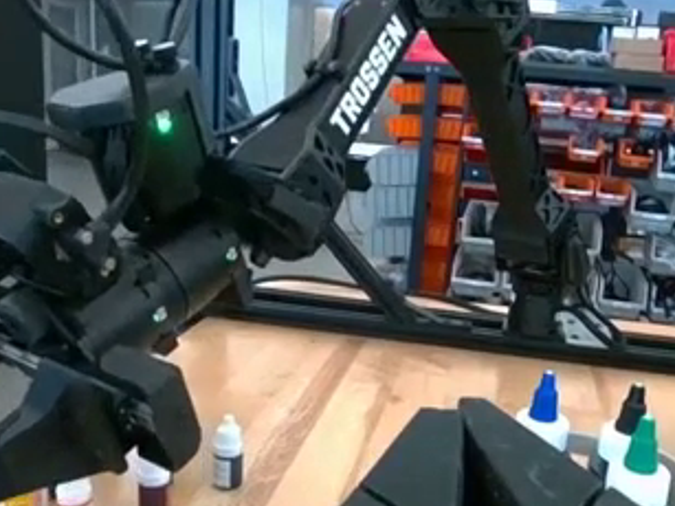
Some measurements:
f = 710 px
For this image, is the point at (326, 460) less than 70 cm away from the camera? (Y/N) Y
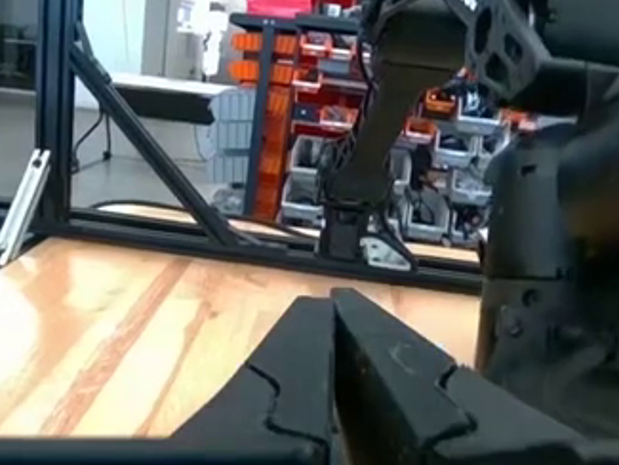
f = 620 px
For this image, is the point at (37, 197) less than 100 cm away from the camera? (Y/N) Y
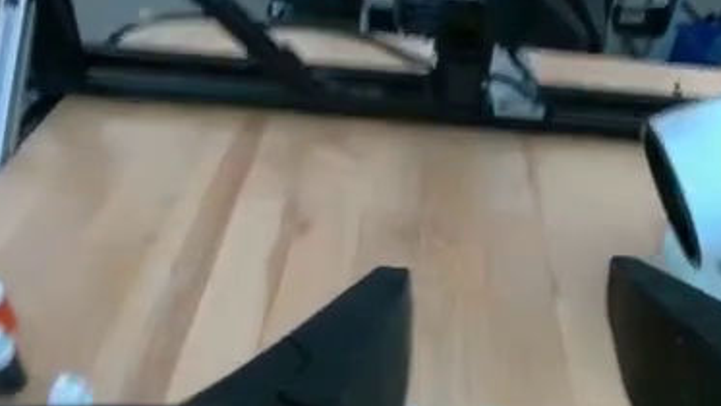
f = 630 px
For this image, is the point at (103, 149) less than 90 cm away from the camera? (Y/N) Y
